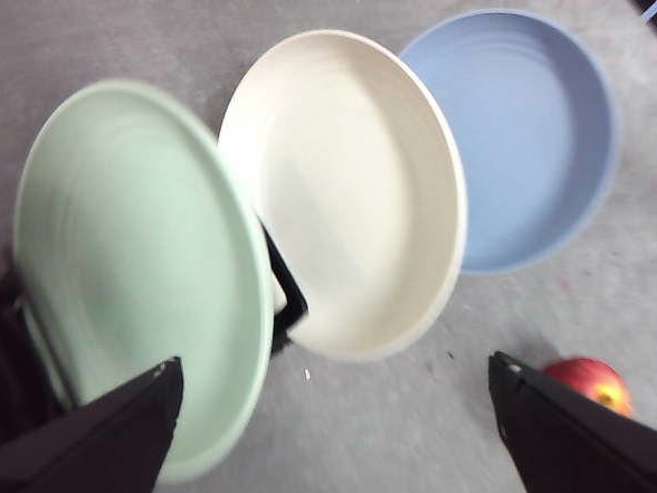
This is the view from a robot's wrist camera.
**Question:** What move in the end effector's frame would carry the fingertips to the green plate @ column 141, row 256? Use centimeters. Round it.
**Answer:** 12 cm left, 3 cm down and 17 cm forward

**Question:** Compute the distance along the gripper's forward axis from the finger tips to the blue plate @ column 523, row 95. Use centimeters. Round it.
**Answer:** ~31 cm

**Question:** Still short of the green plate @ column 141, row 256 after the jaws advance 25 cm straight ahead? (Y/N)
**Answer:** N

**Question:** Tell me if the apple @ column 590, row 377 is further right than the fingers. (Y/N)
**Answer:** Y

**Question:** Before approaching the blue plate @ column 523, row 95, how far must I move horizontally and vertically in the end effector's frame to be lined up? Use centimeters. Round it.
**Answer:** 15 cm right and 6 cm up

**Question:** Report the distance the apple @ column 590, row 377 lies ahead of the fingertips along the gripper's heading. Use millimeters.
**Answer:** ~222 mm

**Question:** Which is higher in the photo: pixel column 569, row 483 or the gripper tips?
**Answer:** the gripper tips

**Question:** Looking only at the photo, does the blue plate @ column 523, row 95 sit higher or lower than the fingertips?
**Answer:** higher

